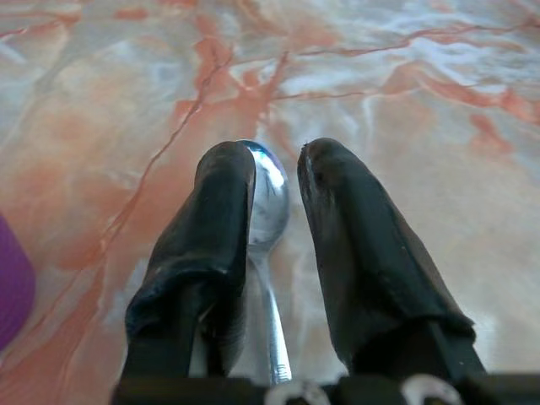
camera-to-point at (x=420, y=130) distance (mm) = 233
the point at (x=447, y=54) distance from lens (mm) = 307
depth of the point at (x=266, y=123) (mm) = 214
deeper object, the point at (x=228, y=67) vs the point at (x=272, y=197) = point at (x=228, y=67)
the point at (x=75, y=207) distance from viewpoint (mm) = 160
